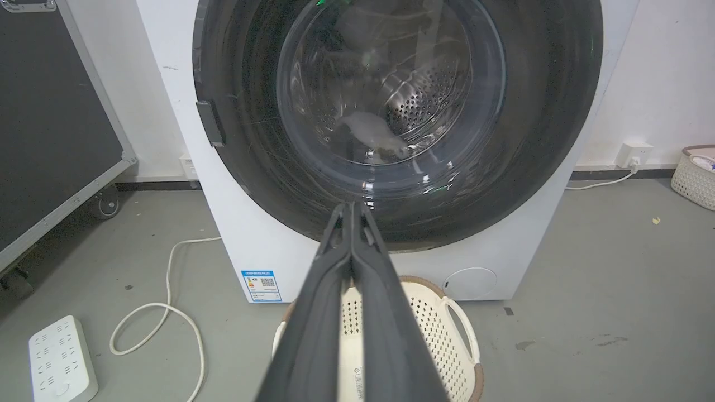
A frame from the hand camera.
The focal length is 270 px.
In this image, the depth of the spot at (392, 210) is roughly 17 inches.
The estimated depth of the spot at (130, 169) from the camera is 42 inches.
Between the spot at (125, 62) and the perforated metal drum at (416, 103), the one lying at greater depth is the spot at (125, 62).
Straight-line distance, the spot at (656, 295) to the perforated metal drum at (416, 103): 31 inches.
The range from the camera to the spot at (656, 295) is 25 inches.
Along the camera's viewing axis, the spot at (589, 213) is 35 inches out.
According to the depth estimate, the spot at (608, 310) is 24 inches from the camera.
